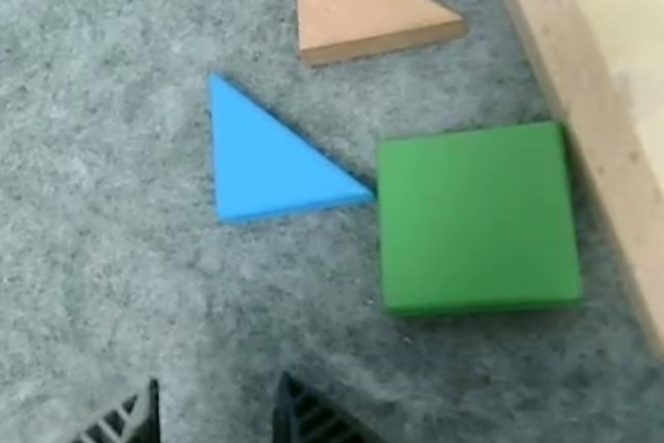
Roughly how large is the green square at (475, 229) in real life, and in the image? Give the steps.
Physical span ≈ 3.2 cm
Edges: (464, 131), (484, 310)
Span in the image = √((484 - 464)² + (310 - 131)²) = 180 px
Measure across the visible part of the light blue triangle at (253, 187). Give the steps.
Physical span ≈ 2.1 cm
Edges: (228, 221), (294, 134)
Span in the image = √((294 - 228)² + (221 - 134)²) = 109 px
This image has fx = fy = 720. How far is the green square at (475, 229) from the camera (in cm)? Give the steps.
Depth = focal length × physical span / span in the image = 720 × 3.2 / 180 = 12.8 cm
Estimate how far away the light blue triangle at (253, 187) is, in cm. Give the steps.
Depth = focal length × physical span / span in the image = 720 × 2.1 / 109 = 13.9 cm
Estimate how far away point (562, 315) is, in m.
0.125
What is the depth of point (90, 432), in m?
0.111
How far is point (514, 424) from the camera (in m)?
0.123
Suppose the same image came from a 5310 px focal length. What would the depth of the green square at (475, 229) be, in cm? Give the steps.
Depth = focal length × physical span / span in the image = 5310 × 3.2 / 180 = 94.4 cm
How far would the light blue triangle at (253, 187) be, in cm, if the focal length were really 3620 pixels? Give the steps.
Depth = focal length × physical span / span in the image = 3620 × 2.1 / 109 = 69.7 cm
